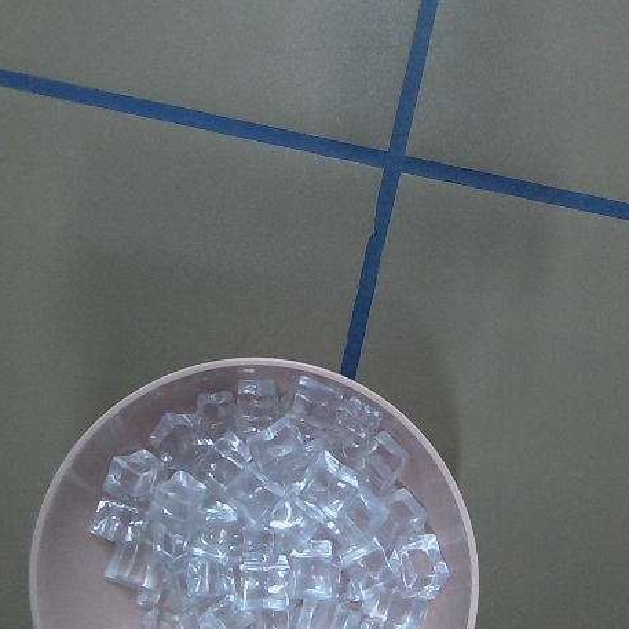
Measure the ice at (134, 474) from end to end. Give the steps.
Actual size: about 2.8 cm
Endpoints: (117, 498), (150, 453)
Size in pixels = sqrt((150 - 117)^2 + (498 - 453)^2) = 56 px
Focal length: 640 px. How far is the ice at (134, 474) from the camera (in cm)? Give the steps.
Distance = focal length * actual size / size in pixels = 640 * 2.8 / 56 = 32.0 cm
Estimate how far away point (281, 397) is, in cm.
32.9
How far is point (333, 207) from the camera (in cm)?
38.0
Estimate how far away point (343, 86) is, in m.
0.379
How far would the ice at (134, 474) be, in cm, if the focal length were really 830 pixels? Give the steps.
Distance = focal length * actual size / size in pixels = 830 * 2.8 / 56 = 41.5 cm
